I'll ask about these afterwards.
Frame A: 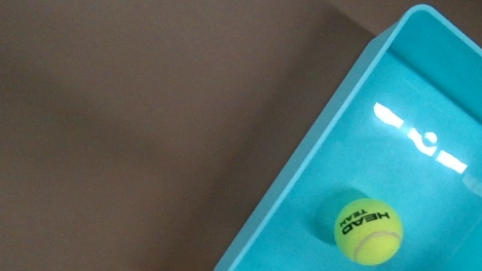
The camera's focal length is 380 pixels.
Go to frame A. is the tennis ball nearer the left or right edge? Right.
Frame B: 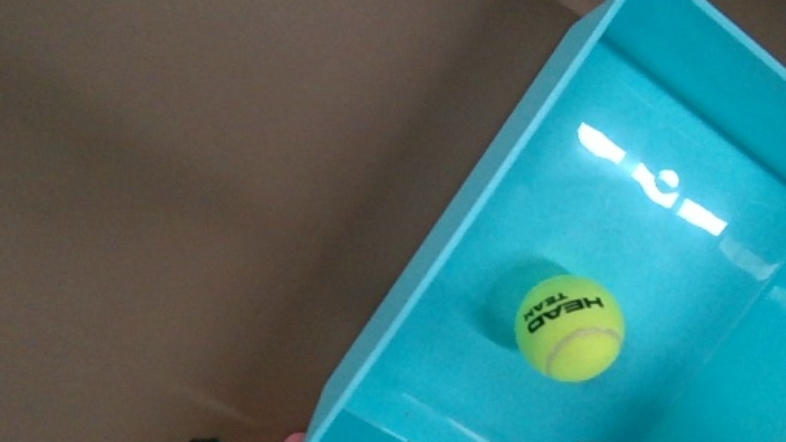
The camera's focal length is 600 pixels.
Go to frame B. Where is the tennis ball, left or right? Right.
